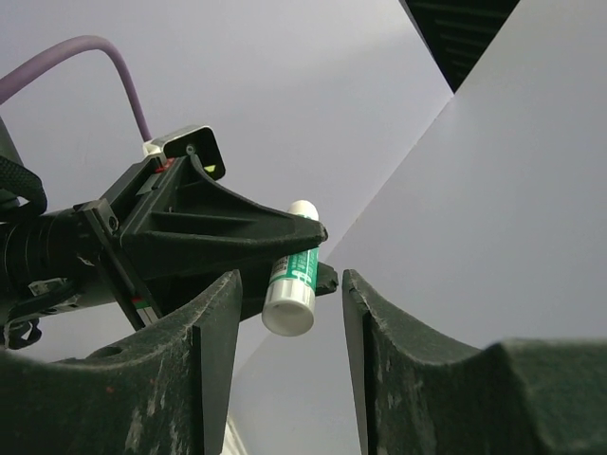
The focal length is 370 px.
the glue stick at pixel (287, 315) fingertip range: 1.6 cm
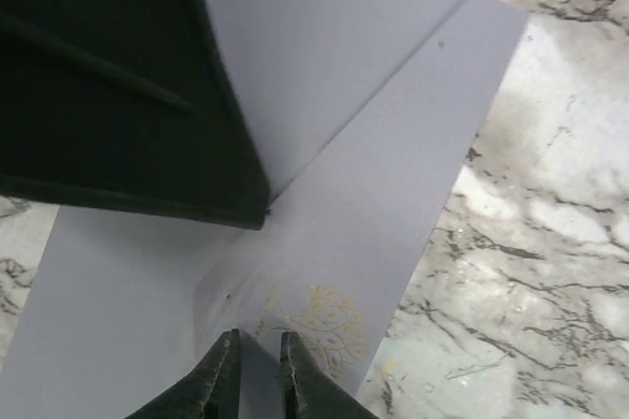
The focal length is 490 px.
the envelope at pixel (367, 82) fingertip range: 8.5 cm
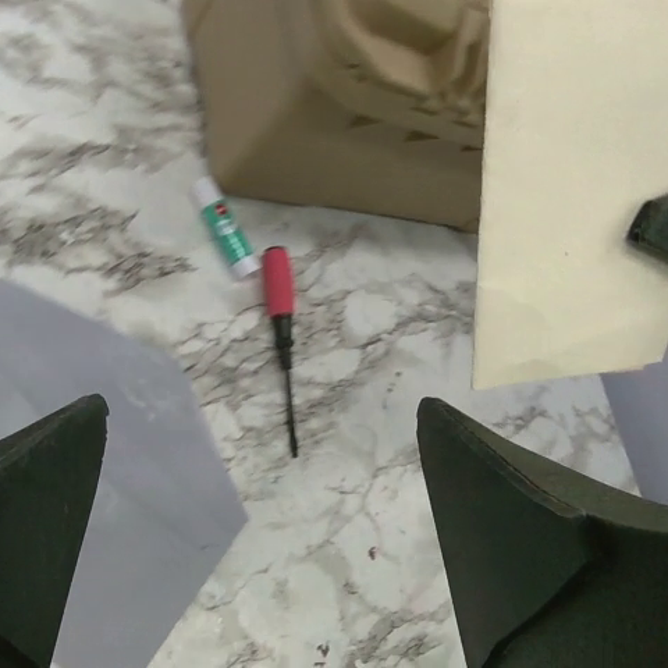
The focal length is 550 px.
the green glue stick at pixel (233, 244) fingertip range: 28.3 cm
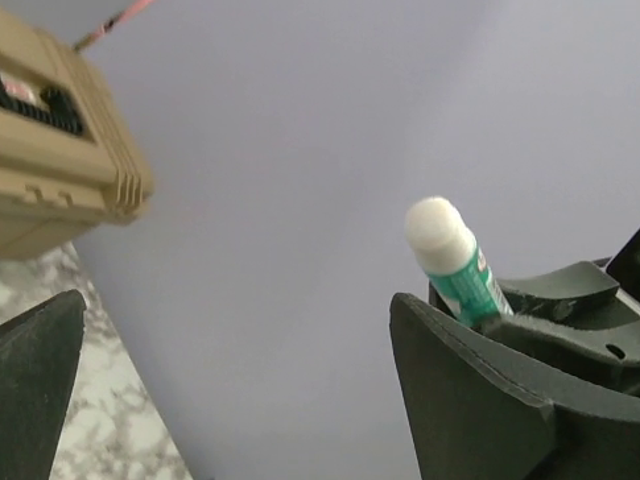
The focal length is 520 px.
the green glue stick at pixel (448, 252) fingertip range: 7.0 cm
